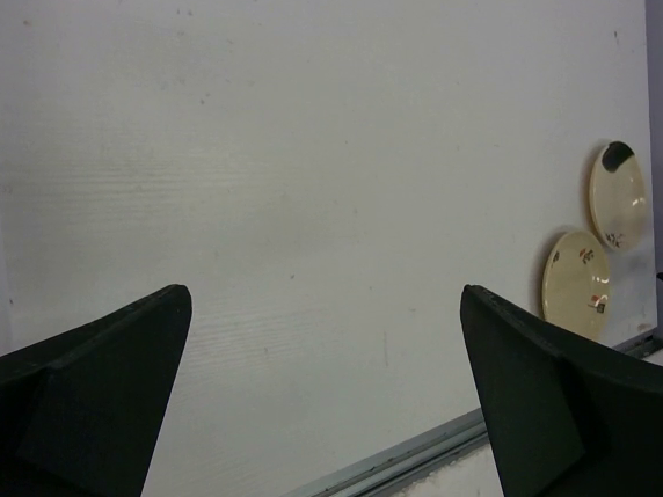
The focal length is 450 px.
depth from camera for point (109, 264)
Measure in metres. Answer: 0.270 m.
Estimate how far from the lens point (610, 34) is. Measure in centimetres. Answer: 60.0 cm.
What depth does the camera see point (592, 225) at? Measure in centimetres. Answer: 58.0 cm.
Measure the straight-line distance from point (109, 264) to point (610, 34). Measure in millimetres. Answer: 680 mm.
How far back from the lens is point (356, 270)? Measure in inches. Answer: 14.6 in.
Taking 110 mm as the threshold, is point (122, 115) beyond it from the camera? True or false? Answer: True.
